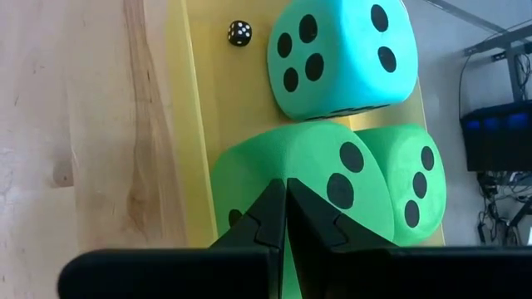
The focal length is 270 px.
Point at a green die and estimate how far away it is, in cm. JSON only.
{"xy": [401, 145], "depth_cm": 17.3}
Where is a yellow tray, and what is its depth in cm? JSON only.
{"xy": [226, 110], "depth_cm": 20.2}
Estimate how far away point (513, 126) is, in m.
1.97
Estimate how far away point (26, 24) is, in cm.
14.5
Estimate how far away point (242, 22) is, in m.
0.20
